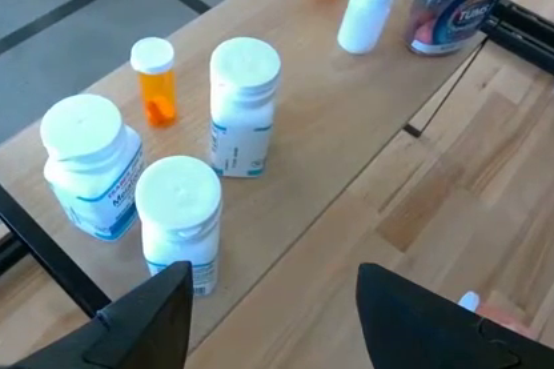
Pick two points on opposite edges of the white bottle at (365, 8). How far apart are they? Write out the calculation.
Real span ≈ 3.4 cm
Edges: (347, 2), (388, 17)
Span in the image = √((388 - 347)² + (17 - 2)²) = 44 px
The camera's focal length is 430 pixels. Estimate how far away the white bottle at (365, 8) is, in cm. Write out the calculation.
Distance = focal length × real span / span in the image = 430 × 3.4 / 44 = 33.2 cm
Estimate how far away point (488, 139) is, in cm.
52.7
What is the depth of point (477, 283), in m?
0.434
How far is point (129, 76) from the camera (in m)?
0.341
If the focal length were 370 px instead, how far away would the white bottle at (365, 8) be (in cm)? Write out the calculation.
Distance = focal length × real span / span in the image = 370 × 3.4 / 44 = 28.6 cm
